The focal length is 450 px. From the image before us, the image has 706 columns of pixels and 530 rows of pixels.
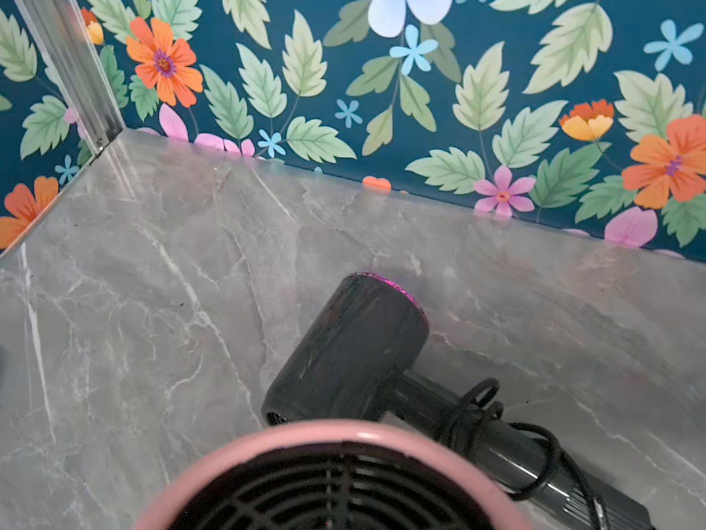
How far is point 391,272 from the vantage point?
0.409m

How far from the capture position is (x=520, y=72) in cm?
38.0

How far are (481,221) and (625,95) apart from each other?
145mm

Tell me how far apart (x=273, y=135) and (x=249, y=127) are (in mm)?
28

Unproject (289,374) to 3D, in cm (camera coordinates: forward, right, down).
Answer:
(27.9, -4.1, 6.6)

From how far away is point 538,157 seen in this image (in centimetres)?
42.3

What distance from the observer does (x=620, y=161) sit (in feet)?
1.322

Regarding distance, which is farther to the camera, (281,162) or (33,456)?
(281,162)

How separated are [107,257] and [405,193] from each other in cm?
29.9

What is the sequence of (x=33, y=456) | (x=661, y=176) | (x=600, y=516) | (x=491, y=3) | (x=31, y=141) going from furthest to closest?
(x=31, y=141) > (x=661, y=176) > (x=491, y=3) > (x=33, y=456) > (x=600, y=516)

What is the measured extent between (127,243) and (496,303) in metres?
0.346

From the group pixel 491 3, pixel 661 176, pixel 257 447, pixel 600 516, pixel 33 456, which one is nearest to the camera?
pixel 257 447

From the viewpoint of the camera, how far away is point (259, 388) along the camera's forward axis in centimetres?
33.7

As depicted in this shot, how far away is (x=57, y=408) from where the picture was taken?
32.3 cm

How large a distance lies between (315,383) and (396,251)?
0.600 ft

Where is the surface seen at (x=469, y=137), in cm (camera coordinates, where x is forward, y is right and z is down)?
(43.1, 10.7, -11.0)

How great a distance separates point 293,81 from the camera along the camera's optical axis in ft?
1.475

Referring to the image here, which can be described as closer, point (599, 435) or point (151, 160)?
point (599, 435)

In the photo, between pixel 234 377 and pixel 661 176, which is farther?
pixel 661 176

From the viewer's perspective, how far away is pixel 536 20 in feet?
1.161

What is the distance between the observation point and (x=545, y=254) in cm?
42.0

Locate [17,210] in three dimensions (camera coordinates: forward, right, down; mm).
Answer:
(485, -368, -55)

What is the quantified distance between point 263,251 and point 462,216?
19.7 centimetres
